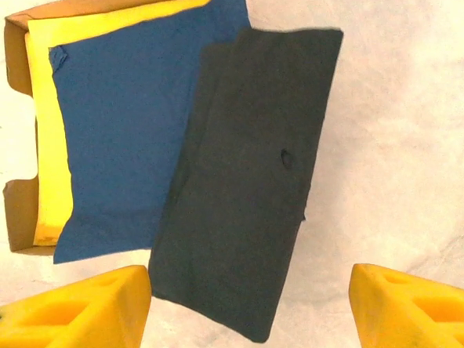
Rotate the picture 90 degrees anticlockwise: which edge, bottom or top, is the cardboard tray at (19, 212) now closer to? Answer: Bottom
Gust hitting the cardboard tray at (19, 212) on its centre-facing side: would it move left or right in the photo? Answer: Left
